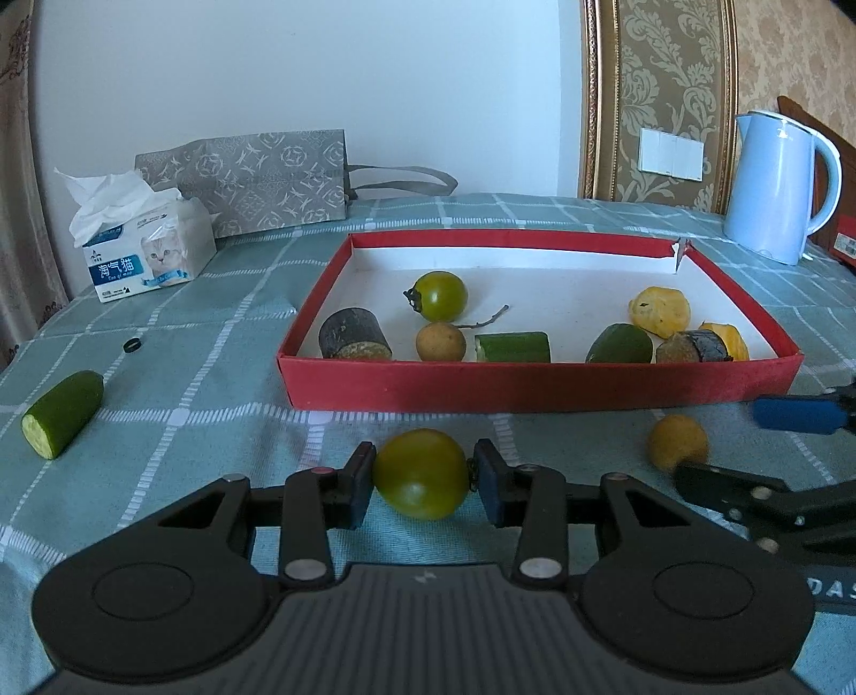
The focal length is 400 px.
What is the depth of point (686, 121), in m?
0.593
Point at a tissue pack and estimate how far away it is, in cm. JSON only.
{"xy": [144, 251], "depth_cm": 32.1}
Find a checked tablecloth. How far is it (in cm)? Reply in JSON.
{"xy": [224, 385], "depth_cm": 21.9}
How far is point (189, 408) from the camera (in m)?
0.203
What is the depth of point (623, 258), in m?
0.333
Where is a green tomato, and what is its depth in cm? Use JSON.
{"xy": [420, 472], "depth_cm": 12.7}
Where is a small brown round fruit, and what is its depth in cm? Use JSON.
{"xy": [441, 340], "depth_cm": 20.7}
